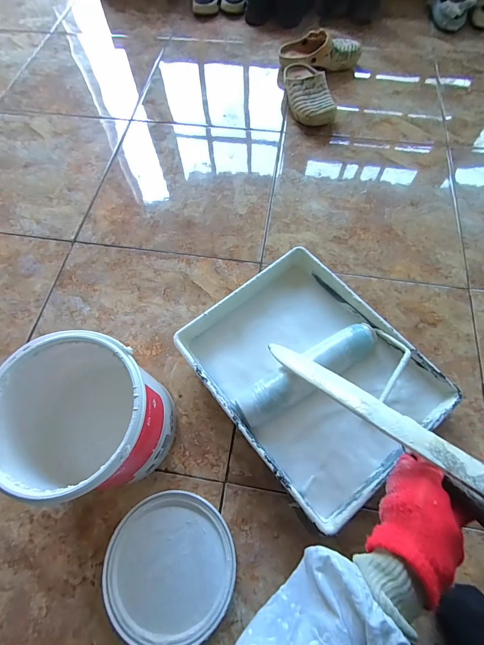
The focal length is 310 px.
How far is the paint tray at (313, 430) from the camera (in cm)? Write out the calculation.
Endpoints: (205, 310), (382, 487)
Physical span ≈ 40.0 cm
Span in pixels = √((382 - 205)² + (487 - 310)²) = 250 px
Depth = focal length · physical span / span in pixels = 310 · 40.0 / 250 = 49.6 cm
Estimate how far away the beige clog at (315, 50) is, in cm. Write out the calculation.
Endpoints: (280, 47), (361, 52)
Physical span ≈ 22.5 cm
Span in pixels = √((361 - 280)² + (52 - 47)²) = 81 px
Depth = focal length · physical span / span in pixels = 310 · 22.5 / 81 = 86.1 cm
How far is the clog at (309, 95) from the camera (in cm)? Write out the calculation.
Endpoints: (307, 64), (307, 126)
Physical span ≈ 16.0 cm
Span in pixels = 126 - 64 = 62 px
Depth = focal length · physical span / span in pixels = 310 · 16.0 / 62 = 80.0 cm
